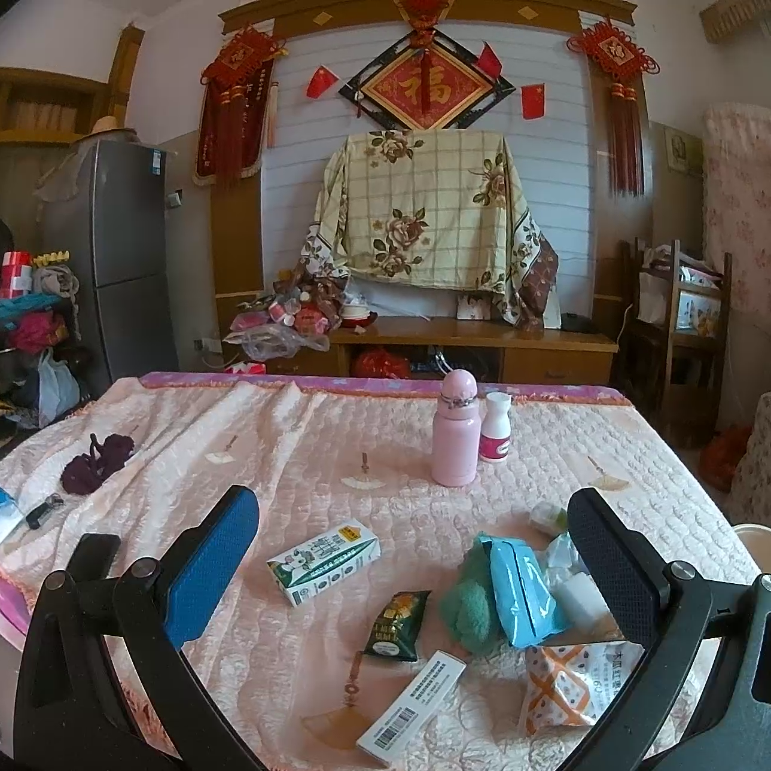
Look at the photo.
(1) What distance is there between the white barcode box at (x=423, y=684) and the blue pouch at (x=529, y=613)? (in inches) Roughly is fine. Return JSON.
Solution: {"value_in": 5}
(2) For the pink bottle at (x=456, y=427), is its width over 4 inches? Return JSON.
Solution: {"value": false}
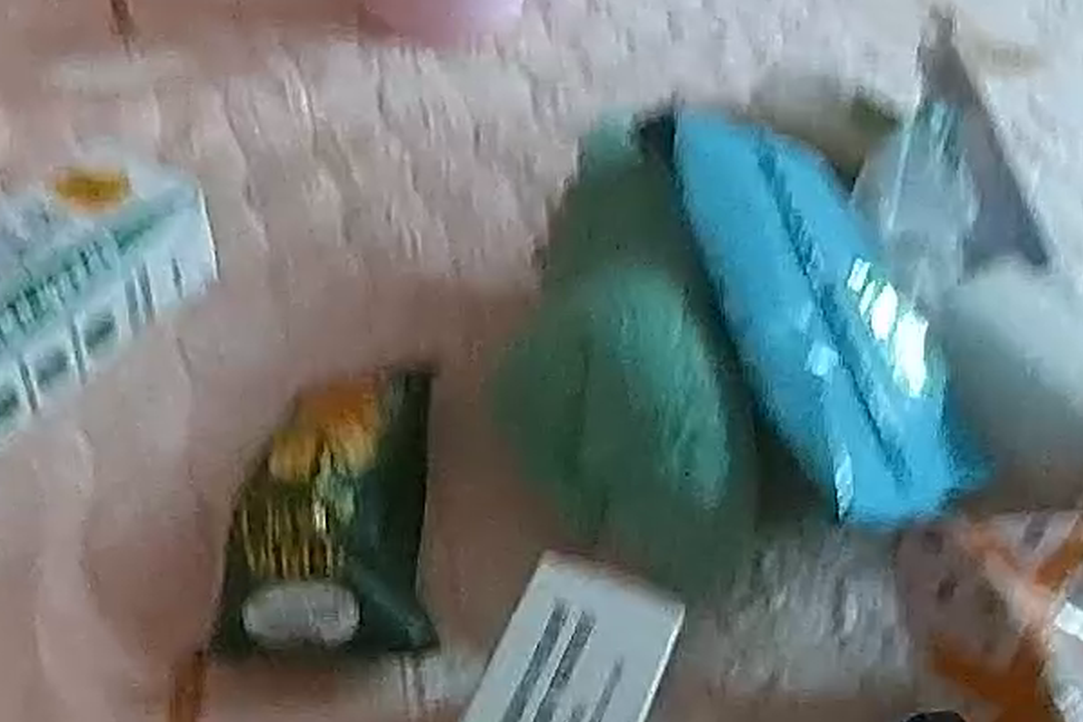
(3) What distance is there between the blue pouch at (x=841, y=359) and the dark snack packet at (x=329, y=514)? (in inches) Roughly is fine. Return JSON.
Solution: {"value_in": 5}
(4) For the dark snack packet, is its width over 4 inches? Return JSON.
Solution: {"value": false}
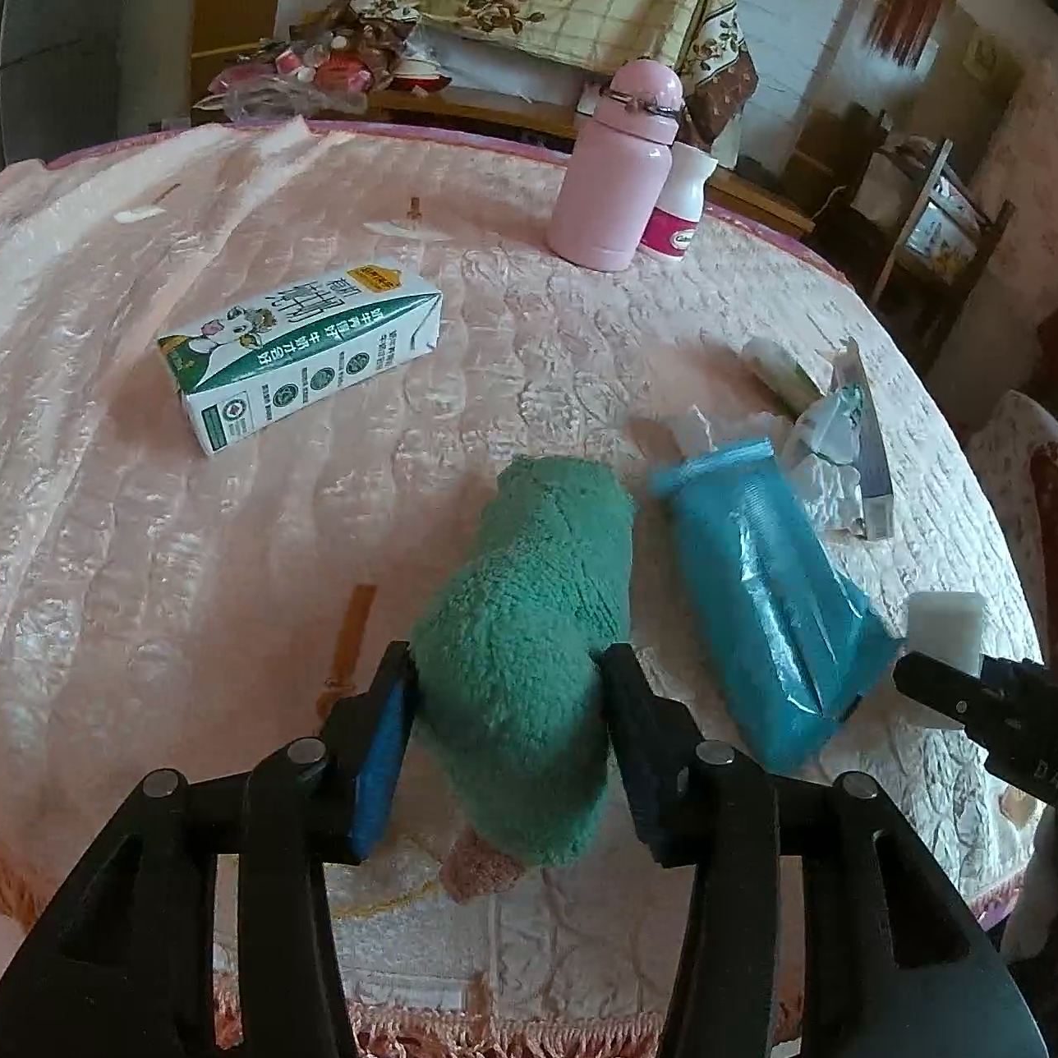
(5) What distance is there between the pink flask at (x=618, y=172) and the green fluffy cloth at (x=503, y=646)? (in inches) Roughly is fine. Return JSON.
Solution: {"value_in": 12}
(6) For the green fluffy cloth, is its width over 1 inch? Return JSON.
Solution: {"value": true}
